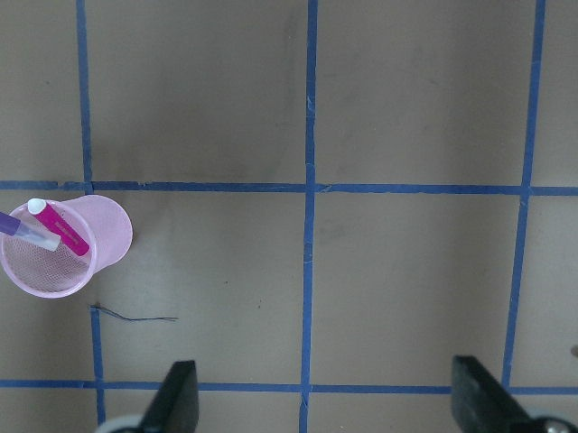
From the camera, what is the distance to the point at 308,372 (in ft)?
1.63

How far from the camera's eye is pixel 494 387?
121 mm

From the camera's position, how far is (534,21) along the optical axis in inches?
17.17

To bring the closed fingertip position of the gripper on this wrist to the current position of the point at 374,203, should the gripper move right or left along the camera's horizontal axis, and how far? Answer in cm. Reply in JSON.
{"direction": "right", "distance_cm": 8.1}

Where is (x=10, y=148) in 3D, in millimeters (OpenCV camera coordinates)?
(-310, -75, 461)

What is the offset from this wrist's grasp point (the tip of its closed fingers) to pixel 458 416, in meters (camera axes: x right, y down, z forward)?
(0.044, 0.009, -0.020)

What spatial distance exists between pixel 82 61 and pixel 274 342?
1.231ft

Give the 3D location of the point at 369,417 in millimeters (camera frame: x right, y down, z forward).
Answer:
(95, 242, 505)

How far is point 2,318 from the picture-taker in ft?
1.61

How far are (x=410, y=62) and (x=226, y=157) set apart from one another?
221 mm

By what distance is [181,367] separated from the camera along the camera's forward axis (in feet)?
0.46

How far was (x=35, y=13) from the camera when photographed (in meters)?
0.44

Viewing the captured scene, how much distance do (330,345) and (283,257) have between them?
0.12m

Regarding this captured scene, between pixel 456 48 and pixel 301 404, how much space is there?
0.44 metres

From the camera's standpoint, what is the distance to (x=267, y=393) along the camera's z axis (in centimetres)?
50.1

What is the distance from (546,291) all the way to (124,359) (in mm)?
498

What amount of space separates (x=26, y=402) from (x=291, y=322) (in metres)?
0.34

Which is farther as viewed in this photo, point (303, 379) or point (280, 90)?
point (303, 379)

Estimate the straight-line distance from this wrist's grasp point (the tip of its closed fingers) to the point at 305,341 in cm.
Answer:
34.3

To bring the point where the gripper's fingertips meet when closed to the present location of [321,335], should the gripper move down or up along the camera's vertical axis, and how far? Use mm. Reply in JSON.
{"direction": "down", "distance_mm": 81}

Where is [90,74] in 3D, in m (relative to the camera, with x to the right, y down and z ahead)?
(-0.214, -0.152, 0.449)

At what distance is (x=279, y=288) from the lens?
482 mm

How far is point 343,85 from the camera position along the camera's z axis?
448 millimetres
